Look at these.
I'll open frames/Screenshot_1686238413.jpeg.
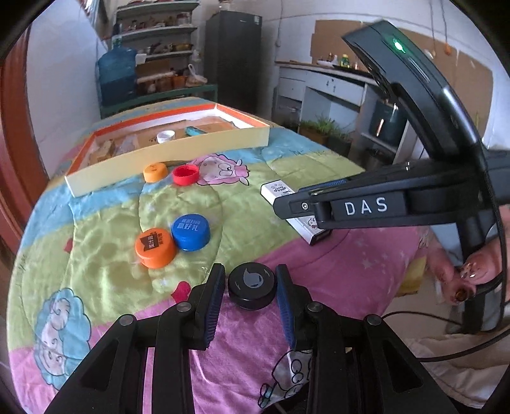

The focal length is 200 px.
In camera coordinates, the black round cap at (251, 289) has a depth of 11 cm.
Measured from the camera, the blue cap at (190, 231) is 14 cm away.
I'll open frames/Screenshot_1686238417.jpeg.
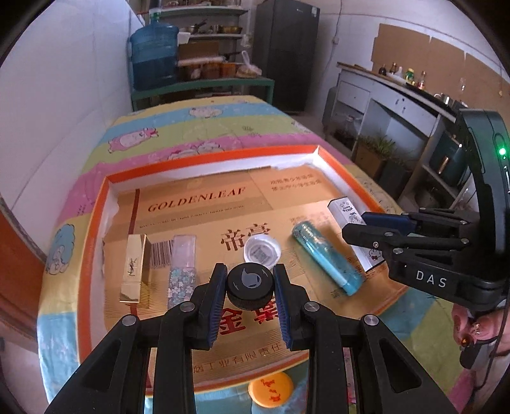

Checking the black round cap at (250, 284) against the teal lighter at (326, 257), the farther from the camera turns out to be the teal lighter.
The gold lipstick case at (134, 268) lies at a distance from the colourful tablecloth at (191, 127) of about 33 cm.
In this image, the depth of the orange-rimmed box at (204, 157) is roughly 23 cm.
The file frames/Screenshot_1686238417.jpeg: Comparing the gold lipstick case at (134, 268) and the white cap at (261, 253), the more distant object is the white cap.
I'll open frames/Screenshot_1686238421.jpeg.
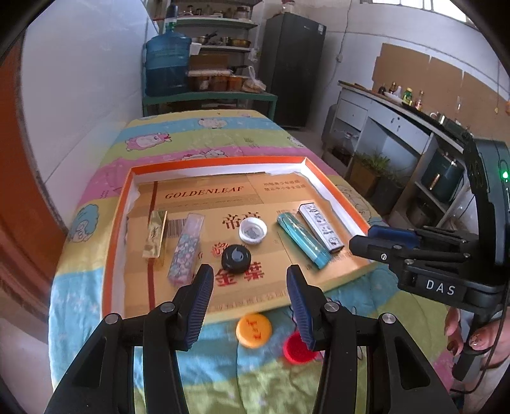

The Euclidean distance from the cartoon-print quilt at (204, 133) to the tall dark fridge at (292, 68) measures 193 cm.
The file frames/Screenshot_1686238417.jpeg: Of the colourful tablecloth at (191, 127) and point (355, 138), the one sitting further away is point (355, 138).
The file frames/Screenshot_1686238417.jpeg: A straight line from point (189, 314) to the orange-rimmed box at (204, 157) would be 19 cm long.
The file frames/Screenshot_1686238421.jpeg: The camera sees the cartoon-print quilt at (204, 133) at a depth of 45 cm.
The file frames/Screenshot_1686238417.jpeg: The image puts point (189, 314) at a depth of 7 cm.
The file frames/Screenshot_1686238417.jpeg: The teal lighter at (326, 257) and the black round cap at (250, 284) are 8 cm apart.
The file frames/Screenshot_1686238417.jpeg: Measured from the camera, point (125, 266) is 13 cm away.
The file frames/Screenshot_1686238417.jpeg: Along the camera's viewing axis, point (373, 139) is 114 cm out.
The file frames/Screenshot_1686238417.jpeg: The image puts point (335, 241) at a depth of 18 cm.
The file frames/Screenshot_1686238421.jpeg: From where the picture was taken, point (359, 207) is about 30 cm away.
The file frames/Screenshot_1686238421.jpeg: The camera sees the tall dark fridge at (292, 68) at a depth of 164 cm.
